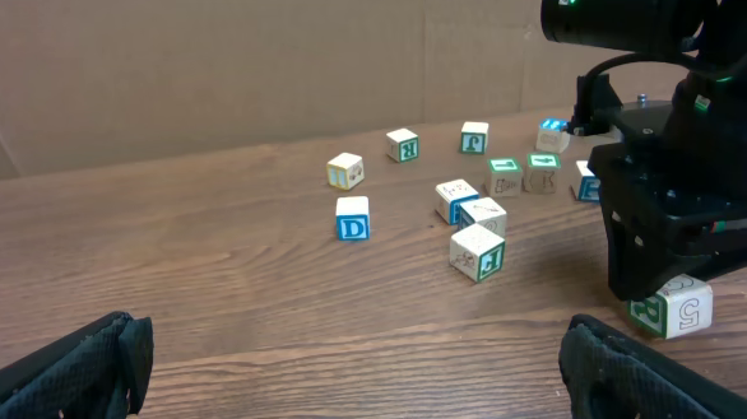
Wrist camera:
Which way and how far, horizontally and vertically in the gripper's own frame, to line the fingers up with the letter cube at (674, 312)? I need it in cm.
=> The sideways and vertical offset from the gripper's axis to the letter cube at (674, 312) is 20.0 centimetres to the right and 10.1 centimetres down.
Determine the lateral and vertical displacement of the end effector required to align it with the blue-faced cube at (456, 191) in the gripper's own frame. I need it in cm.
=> Go 11.1 centimetres to the right and 10.2 centimetres down.
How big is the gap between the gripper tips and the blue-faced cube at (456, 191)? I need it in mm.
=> It's 321 millimetres.
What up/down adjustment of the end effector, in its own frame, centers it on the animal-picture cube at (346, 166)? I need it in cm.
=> Move 10.7 centimetres down.
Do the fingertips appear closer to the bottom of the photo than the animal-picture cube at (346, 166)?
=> Yes.
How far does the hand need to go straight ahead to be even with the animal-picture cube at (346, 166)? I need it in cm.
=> Looks like 35.6 centimetres.
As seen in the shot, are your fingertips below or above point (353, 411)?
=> The fingertips appear above point (353, 411) in the shot.
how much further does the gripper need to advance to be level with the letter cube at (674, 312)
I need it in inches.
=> About 4.6 inches along the axis.
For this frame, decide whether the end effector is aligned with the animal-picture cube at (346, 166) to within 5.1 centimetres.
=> No
